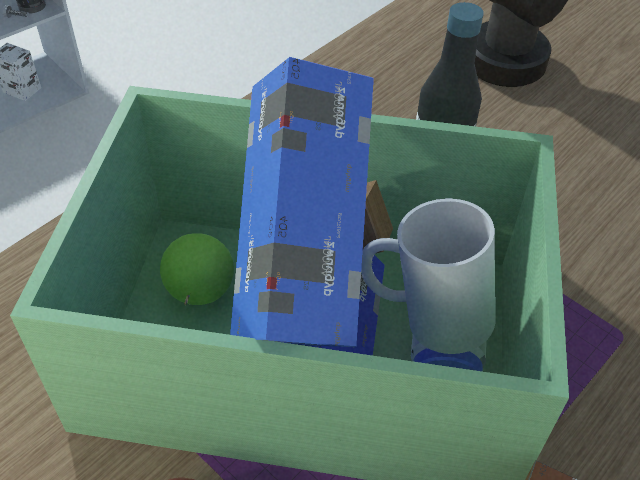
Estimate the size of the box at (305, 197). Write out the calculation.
Actual size ≈ 19.6 cm
Endpoints: (292, 343), (317, 64)
Apparent size = √((317 - 292)² + (343 - 64)²) = 280 px
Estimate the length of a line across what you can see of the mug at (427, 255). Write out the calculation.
Actual size ≈ 12.3 cm
Endpoints: (427, 202), (429, 348)
Apparent size = √((429 - 427)² + (348 - 202)²) = 146 px
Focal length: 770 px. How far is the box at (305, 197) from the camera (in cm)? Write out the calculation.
Distance from the camera = focal length · actual size / apparent size = 770 · 19.6 / 280 = 53.9 cm
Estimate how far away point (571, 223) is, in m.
0.837
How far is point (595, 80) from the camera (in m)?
1.006
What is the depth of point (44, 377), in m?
0.593
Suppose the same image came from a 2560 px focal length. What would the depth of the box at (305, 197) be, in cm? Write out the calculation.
Distance from the camera = focal length · actual size / apparent size = 2560 · 19.6 / 280 = 179.2 cm
